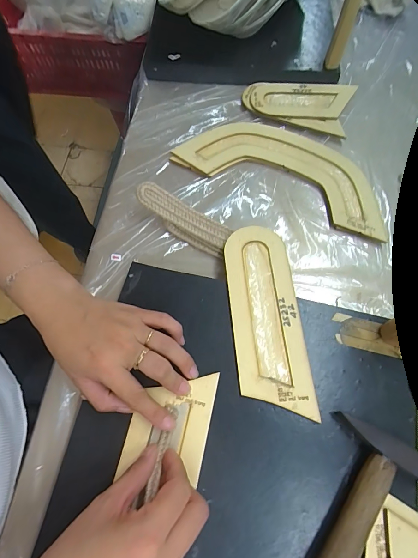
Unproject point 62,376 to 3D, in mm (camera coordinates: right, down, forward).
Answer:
(-152, 101, 315)

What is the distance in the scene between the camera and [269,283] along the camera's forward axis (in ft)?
1.084

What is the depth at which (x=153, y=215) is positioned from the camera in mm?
373

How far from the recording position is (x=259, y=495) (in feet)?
0.855

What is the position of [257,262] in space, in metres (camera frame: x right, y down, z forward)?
(0.053, -0.019, 0.339)

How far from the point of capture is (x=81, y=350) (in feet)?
0.844

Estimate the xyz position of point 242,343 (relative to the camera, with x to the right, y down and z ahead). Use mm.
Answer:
(34, 64, 304)

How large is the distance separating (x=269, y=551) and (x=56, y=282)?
29.0cm

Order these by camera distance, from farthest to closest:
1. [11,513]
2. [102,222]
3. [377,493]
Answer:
[102,222]
[11,513]
[377,493]

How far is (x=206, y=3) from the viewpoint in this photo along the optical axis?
458 mm

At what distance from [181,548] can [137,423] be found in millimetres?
99

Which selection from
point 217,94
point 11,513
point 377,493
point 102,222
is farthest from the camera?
point 217,94

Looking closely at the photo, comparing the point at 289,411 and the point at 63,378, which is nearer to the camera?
the point at 289,411

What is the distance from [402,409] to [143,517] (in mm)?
241

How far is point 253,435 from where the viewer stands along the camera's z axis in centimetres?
27.8

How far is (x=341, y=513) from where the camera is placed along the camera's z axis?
24.6cm

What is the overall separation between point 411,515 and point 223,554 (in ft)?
0.513

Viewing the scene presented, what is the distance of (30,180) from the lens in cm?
68.3

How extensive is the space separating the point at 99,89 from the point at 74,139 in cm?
44.9

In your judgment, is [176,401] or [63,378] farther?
[63,378]

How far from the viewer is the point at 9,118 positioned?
58.0 centimetres

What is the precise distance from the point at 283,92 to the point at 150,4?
524 mm
